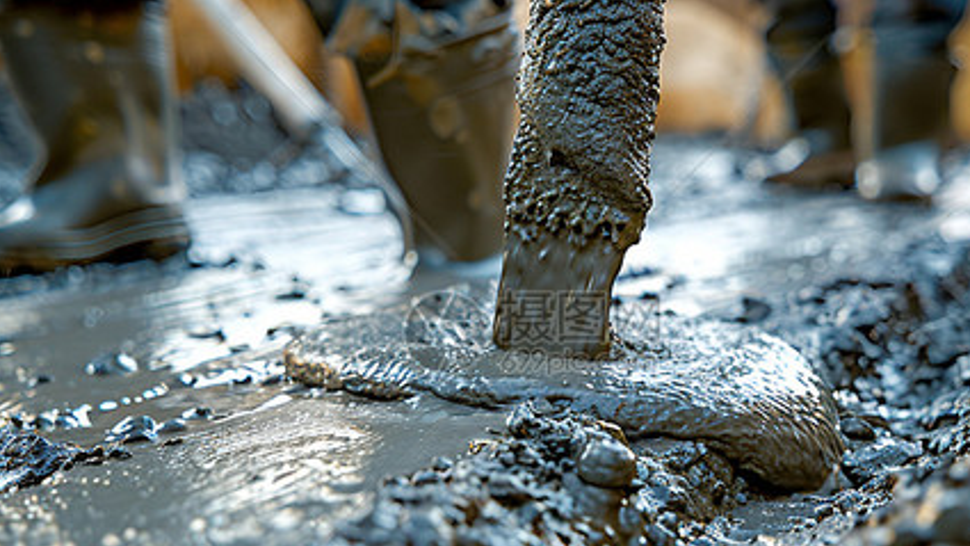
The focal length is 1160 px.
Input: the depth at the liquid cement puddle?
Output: about 0.78 m
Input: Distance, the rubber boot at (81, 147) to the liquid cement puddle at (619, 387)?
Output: about 0.81 m
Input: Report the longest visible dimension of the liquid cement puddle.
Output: about 0.38 m
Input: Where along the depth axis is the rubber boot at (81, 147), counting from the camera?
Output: about 1.30 m
